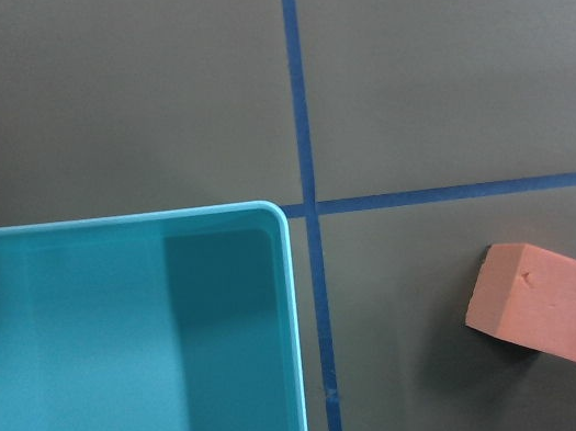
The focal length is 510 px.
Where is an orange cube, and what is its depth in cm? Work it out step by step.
Position in the image: (540, 299)
Edge pixels: (527, 346), (556, 254)
Span in pixels = √((556 - 527)² + (346 - 254)²) = 96 px
Real span ≈ 6.0 cm
Depth = focal length × real span / span in pixels = 510 × 6.0 / 96 = 31.9 cm
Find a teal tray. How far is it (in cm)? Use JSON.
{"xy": [115, 355], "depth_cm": 36.8}
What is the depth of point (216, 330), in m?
0.37
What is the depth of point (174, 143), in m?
0.37
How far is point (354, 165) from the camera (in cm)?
37.1
